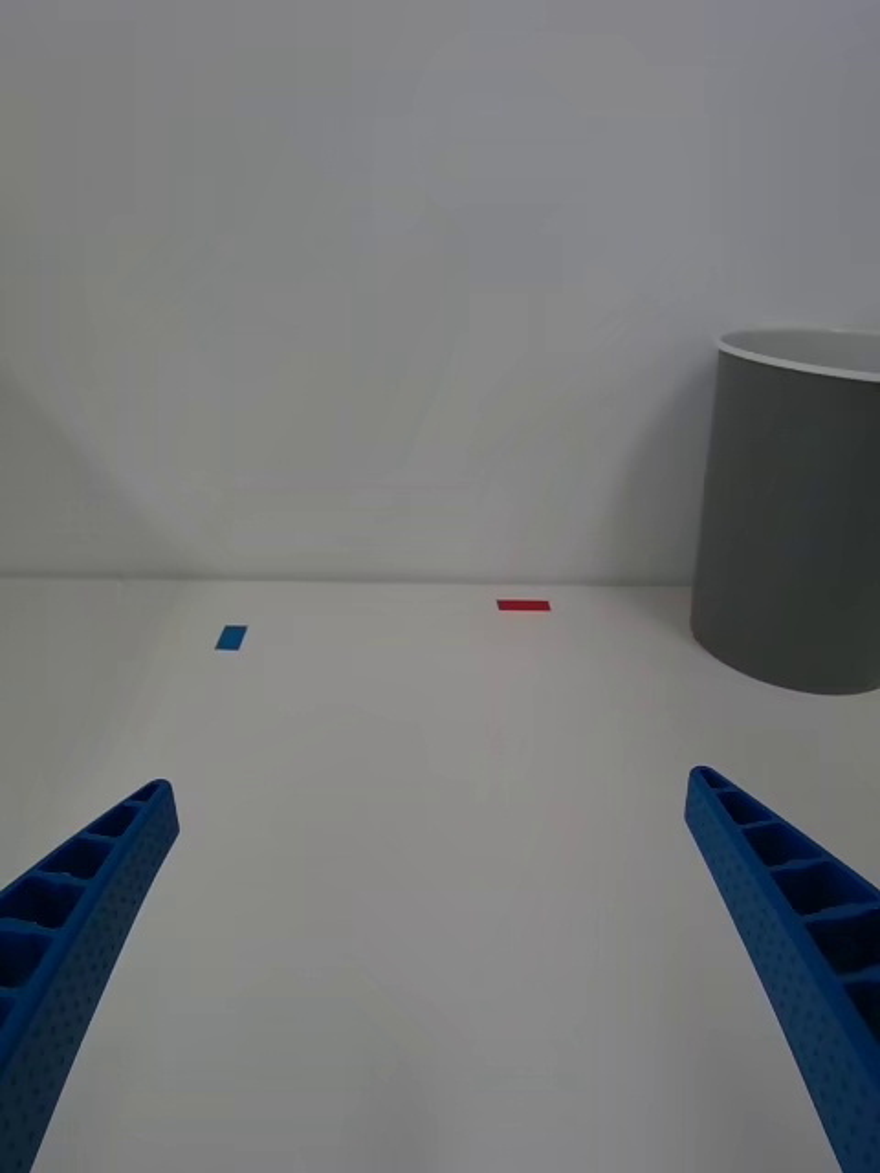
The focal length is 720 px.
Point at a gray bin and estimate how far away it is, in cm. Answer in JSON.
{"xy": [789, 536], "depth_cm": 47.0}
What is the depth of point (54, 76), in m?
0.478
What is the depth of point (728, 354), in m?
0.478
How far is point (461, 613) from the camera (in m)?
0.614
